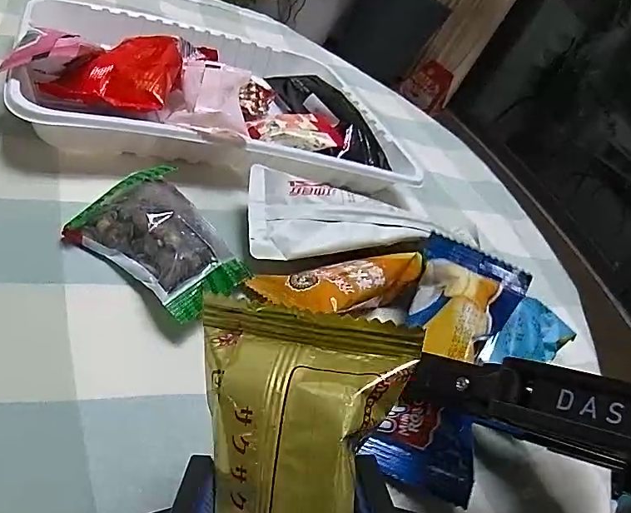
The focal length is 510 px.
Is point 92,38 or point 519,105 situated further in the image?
point 519,105

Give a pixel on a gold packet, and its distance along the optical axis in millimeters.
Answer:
(290,474), 101 millimeters

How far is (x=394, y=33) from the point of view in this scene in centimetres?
232.3

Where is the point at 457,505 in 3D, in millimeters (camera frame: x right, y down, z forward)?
(59, 97, 183)

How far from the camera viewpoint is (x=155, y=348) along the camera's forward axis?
7.29 inches

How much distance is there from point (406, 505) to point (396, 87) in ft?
8.505

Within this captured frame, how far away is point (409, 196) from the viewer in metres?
0.405

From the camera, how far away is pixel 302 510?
0.098 metres

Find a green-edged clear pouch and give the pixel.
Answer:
(151, 241)

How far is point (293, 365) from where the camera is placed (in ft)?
0.367

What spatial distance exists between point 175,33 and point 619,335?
2097 mm

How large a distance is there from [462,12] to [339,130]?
2.651 metres

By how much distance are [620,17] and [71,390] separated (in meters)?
3.262

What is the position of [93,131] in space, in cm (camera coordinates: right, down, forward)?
(-10.7, -6.5, 23.4)

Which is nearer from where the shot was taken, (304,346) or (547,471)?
(304,346)

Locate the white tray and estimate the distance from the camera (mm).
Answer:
[32, 108], 211 mm

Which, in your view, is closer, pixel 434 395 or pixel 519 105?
pixel 434 395

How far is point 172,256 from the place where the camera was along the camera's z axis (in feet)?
0.660

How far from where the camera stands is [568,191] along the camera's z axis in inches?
104.34

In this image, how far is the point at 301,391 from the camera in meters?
0.106

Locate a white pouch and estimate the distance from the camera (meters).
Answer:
(321, 216), 0.255 meters
